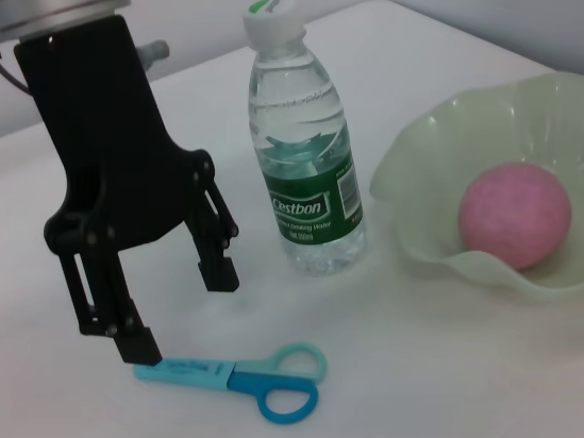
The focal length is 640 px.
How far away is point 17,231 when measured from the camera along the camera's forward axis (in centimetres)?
57.6

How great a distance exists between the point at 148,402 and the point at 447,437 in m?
0.174

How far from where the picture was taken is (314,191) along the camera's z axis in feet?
1.299

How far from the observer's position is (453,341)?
1.216ft

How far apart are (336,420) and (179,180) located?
0.500 feet

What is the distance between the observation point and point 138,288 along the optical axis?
473 millimetres

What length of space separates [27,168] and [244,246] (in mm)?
312

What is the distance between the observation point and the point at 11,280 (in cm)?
51.6

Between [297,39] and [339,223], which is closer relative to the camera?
[297,39]

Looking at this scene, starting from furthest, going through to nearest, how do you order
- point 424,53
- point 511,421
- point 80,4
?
point 424,53 → point 511,421 → point 80,4

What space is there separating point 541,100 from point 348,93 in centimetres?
23.0

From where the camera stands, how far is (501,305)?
38.5 centimetres

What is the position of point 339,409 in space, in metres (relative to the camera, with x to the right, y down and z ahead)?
(0.026, 0.104, 0.350)

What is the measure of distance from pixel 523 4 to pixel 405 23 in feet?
0.541

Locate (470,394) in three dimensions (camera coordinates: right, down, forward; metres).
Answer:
(0.094, 0.093, 0.340)

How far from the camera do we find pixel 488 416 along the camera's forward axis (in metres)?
0.327

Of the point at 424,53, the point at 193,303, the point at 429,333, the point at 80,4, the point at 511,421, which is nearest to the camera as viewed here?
the point at 80,4

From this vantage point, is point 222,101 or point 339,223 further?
point 222,101

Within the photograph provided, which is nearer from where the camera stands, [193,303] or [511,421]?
[511,421]

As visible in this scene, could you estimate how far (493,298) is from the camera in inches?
15.40

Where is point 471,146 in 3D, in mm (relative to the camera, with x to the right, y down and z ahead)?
(130, -53, 470)

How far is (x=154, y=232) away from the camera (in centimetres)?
30.6

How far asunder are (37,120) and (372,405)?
23.83 inches
